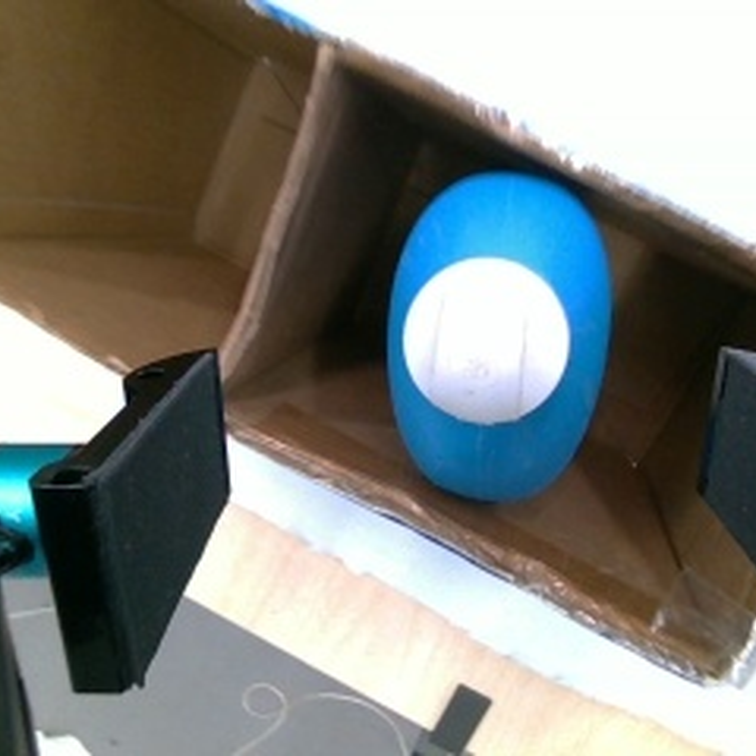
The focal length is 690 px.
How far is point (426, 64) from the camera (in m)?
0.308
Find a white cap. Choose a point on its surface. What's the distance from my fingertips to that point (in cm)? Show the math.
Where the fingertips would meet: at (465, 423), depth ≈ 11.4 cm
White cap: at (496, 335), depth ≈ 13.0 cm
Ahead = object depth - fingertip depth = 13.0 - 11.4 = 1.6 cm
Right of the fingertips ≈ 0.7 cm
Down from the fingertips ≈ -1.6 cm
Straight-line distance = √(ahead² + right² + down²) = √(1.6² + 0.7² + (-1.6)²) = 2.4 cm
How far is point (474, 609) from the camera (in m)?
0.368
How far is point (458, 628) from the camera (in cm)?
38.5
